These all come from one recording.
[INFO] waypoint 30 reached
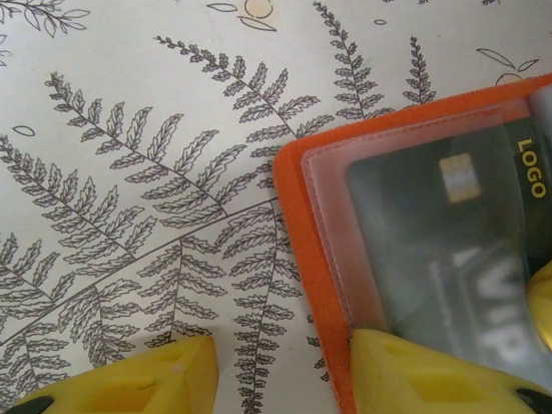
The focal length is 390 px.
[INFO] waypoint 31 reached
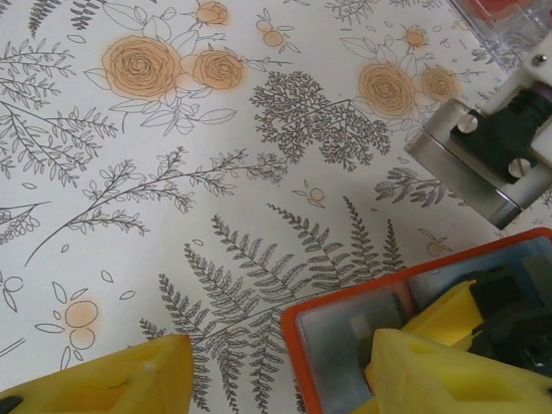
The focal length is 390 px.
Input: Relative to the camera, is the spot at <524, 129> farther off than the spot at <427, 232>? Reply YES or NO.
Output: NO
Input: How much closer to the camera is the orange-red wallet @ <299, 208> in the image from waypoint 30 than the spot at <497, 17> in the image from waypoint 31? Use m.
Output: 0.183 metres
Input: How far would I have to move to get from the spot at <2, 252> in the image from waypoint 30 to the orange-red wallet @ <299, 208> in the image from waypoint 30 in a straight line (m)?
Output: approximately 0.072 metres
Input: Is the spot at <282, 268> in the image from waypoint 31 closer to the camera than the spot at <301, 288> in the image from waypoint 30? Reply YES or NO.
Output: NO
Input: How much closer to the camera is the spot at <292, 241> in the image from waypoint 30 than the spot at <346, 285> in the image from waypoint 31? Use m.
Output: 0.102 metres
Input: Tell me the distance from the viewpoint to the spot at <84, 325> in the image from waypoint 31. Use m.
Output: approximately 0.164 metres
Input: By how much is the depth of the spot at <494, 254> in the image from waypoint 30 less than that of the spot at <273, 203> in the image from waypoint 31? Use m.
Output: 0.106 metres
